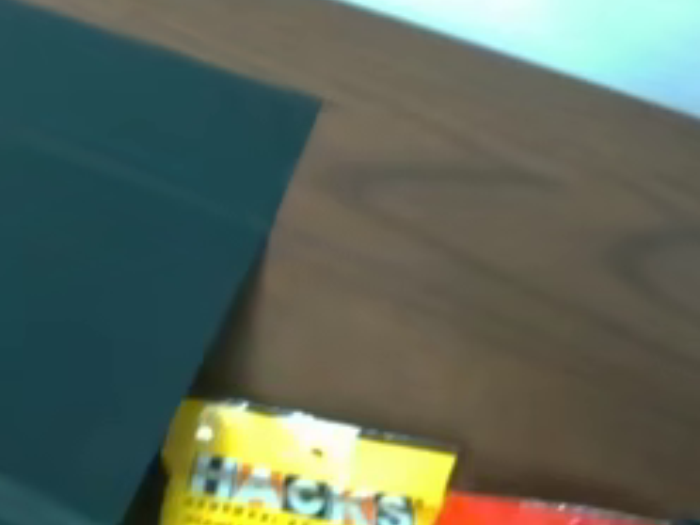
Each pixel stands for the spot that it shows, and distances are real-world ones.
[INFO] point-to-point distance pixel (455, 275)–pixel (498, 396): 0.059 meters.
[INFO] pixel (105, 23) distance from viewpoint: 0.467 meters.
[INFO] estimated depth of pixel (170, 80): 0.457 meters.
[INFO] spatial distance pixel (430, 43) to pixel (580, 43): 0.075 meters.
